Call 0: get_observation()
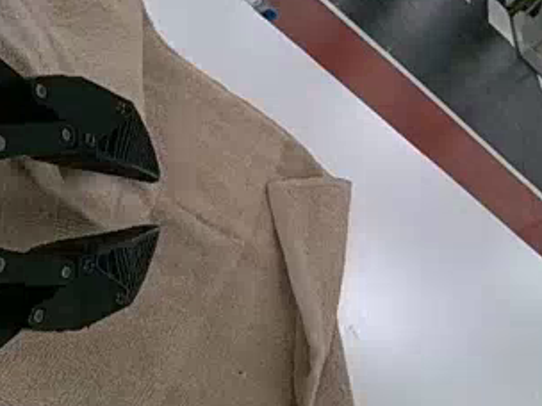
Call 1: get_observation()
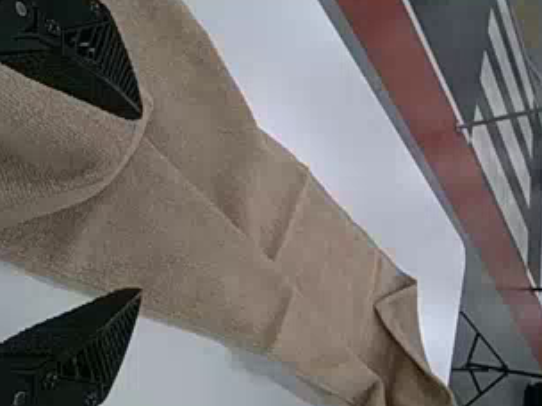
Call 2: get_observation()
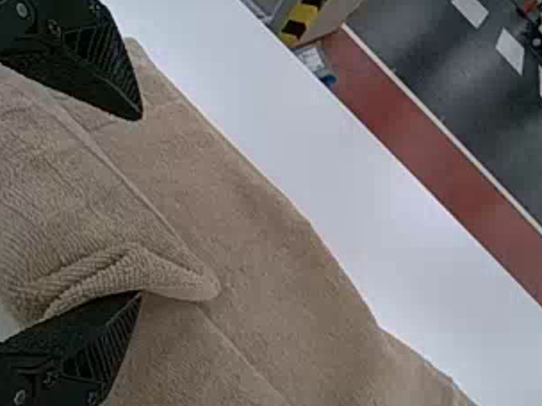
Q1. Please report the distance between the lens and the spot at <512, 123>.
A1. 3873 mm

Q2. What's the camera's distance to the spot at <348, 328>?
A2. 275 mm

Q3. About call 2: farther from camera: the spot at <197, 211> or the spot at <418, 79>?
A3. The spot at <418, 79>

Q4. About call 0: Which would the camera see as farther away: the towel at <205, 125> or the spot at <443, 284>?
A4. The spot at <443, 284>

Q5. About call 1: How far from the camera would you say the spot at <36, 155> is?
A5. 236 mm

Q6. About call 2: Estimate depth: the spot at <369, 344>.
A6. 274 mm

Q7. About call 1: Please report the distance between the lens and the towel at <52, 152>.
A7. 241 mm

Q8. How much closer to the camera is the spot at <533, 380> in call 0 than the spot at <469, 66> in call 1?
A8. 3354 mm

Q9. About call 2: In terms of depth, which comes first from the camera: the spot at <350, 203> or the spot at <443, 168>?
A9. The spot at <350, 203>

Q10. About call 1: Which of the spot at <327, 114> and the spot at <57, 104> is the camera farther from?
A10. The spot at <327, 114>

